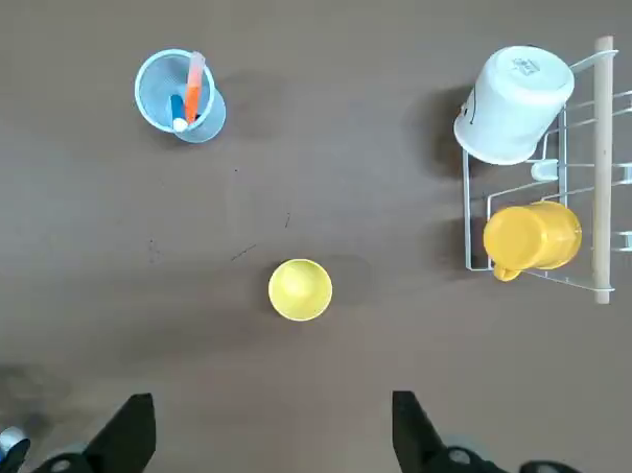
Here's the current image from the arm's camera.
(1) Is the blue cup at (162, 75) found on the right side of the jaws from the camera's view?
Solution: no
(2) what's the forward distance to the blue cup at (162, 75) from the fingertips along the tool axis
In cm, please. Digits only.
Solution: 34.8
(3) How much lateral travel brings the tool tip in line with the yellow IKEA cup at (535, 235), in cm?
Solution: right: 24.1
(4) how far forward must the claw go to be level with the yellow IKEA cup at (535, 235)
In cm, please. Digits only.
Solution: 24.9
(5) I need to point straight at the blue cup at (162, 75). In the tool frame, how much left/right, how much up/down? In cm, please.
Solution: left: 15.4, up: 22.5
